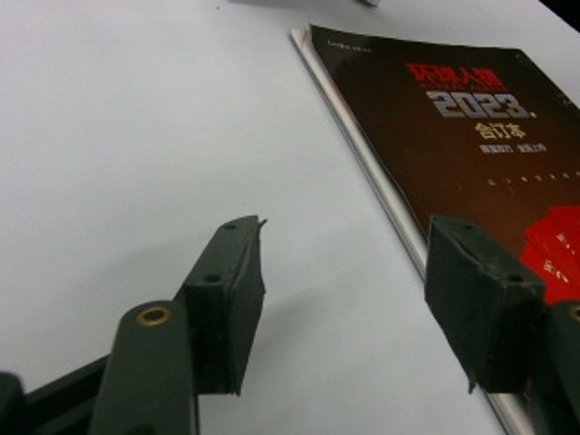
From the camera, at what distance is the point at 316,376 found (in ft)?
0.405

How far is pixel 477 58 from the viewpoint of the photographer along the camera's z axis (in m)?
0.282

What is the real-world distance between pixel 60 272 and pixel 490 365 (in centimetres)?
11.9

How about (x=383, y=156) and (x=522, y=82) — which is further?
(x=522, y=82)

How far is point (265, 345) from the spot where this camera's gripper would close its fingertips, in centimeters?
4.3

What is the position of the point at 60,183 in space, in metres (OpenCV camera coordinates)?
(-0.079, -0.012, 0.140)

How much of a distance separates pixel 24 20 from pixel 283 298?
0.567 ft

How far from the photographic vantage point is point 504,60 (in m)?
0.296

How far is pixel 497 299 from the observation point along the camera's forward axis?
6.8cm

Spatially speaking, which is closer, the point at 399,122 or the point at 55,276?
the point at 55,276

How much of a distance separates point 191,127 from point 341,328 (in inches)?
4.13

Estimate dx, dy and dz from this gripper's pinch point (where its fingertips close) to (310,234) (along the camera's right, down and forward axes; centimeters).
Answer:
(-0.8, -0.1, 4.3)

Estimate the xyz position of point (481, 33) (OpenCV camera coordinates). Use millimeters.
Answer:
(165, -159, 328)

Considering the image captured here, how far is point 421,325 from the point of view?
0.144 metres

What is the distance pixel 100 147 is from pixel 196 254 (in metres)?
0.058

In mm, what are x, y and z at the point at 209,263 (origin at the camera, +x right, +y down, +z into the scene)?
(-16, 9, 79)

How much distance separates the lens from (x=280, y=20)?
246 mm

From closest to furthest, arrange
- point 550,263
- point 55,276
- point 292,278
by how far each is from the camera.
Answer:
1. point 55,276
2. point 292,278
3. point 550,263

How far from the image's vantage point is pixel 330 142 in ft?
0.629

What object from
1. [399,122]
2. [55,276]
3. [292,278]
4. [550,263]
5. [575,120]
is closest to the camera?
[55,276]

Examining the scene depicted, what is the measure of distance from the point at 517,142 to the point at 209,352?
0.228 meters

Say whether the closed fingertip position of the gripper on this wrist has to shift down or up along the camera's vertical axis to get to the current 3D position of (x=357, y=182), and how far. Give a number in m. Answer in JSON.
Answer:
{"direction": "up", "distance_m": 0.024}

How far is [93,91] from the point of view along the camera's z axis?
170 millimetres

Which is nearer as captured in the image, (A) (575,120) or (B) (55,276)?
(B) (55,276)

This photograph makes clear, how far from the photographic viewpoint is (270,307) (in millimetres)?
134

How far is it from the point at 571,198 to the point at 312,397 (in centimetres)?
18.6

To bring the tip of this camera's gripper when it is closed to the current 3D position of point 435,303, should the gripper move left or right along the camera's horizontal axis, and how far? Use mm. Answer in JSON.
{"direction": "right", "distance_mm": 20}
